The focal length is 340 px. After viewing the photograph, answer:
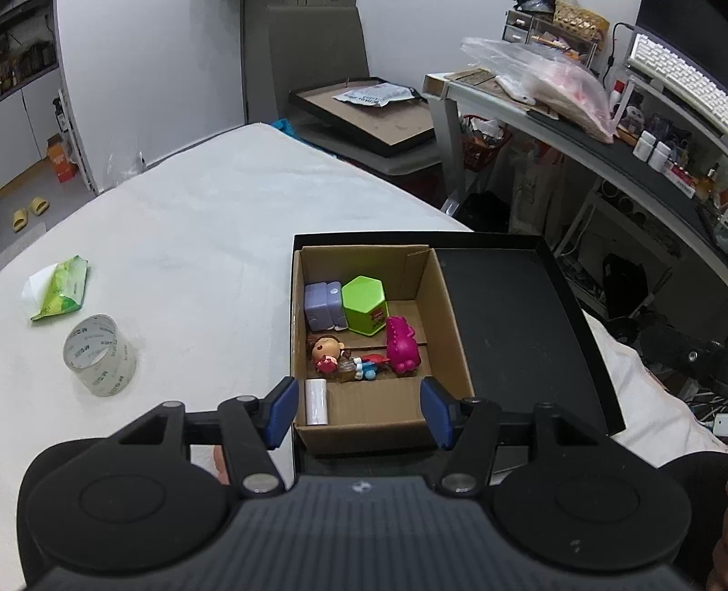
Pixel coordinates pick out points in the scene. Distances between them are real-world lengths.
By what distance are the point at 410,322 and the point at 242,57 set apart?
1.717m

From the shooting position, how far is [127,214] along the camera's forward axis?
52.1cm

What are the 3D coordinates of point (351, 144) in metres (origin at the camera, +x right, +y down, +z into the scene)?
(-0.019, -0.390, 0.765)

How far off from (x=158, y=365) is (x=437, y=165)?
746 millimetres

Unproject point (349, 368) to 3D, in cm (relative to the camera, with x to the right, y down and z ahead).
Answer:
(-1.0, 6.9, 34.5)

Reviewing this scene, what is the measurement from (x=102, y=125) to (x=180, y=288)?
133.4cm

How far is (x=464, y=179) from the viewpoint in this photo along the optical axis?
30.86 inches

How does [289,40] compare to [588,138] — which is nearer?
[588,138]

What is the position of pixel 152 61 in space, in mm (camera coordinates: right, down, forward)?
(-933, -1091, 1007)

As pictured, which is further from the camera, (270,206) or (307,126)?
(307,126)

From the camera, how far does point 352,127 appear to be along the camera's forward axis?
0.718 m

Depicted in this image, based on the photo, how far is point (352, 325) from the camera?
386mm

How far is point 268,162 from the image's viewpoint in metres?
0.640

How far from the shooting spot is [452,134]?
23.07 inches

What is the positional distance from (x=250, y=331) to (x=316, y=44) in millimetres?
913

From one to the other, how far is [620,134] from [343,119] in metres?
0.636

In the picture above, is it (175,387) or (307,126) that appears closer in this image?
(175,387)

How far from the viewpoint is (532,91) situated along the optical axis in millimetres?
414

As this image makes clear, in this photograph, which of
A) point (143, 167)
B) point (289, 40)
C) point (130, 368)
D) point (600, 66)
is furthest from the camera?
point (143, 167)

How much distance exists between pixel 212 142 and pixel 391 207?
0.492 metres

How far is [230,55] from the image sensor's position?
127.2 centimetres

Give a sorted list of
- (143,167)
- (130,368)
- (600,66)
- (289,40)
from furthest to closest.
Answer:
(143,167) → (289,40) → (600,66) → (130,368)

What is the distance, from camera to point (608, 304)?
0.697m
